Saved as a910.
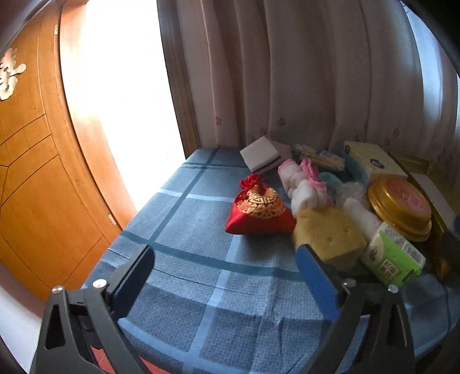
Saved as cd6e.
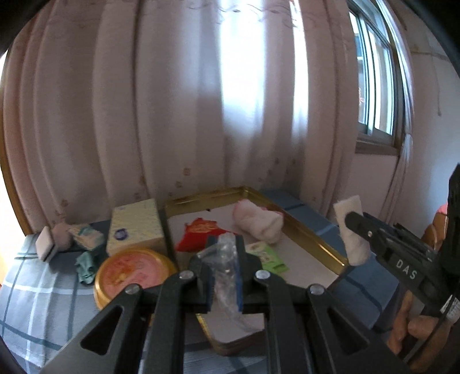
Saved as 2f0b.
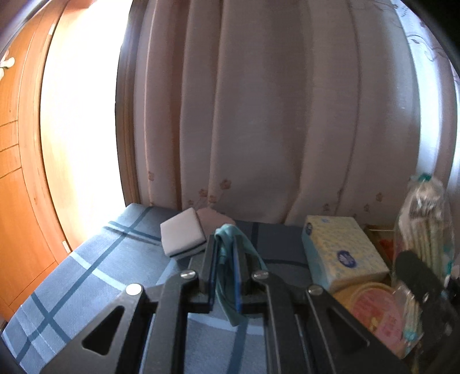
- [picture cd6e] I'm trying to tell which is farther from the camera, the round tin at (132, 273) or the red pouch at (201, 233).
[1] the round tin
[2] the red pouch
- 2
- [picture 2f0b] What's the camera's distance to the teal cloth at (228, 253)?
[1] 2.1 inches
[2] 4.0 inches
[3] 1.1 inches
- 2
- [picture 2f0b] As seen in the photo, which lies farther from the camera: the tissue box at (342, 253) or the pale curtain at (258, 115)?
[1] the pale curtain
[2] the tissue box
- 1
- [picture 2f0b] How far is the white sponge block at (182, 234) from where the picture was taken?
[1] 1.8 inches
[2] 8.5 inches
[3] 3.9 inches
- 2
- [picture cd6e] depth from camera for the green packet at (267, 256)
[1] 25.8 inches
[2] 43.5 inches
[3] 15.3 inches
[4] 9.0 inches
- 4
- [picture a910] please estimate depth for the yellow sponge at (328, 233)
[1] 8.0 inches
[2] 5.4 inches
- 2
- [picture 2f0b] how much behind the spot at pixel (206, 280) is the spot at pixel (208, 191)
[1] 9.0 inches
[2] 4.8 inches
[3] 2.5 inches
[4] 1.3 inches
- 1
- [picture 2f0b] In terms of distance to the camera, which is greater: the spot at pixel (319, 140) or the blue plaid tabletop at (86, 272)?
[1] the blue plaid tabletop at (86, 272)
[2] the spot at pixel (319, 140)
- 2
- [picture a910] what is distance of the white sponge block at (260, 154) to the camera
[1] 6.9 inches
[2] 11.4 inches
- 2
